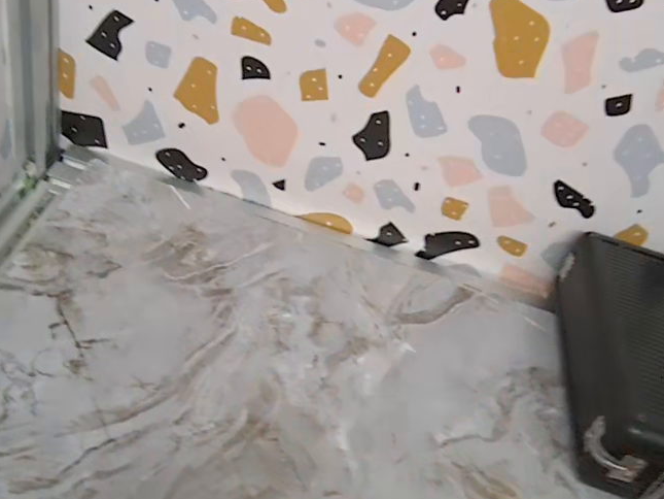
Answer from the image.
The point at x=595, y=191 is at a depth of 58 cm.
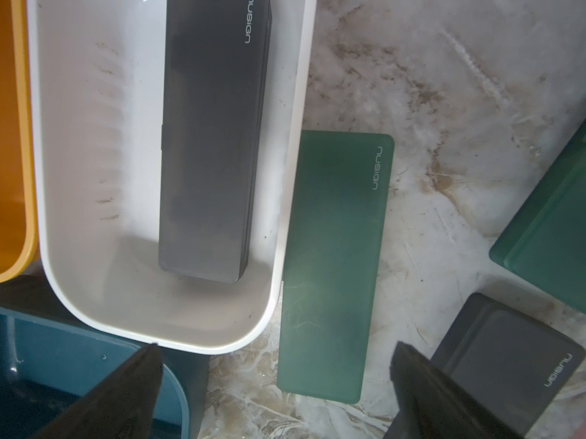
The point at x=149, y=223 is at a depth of 21 cm.
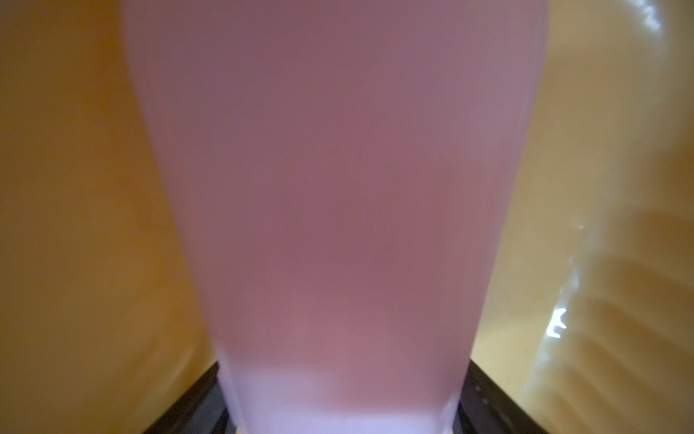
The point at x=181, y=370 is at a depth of 8 cm.
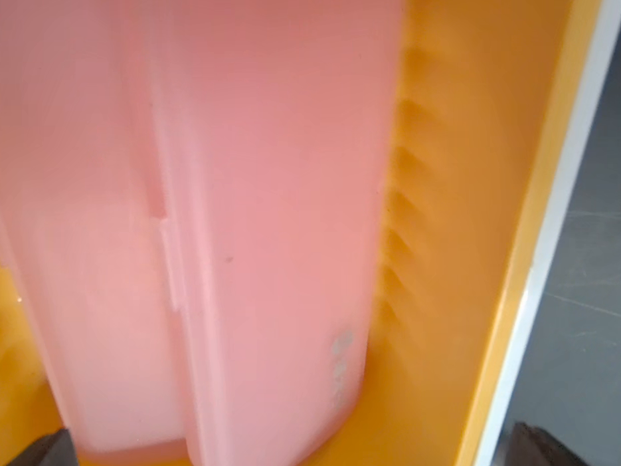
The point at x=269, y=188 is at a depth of 12 cm.
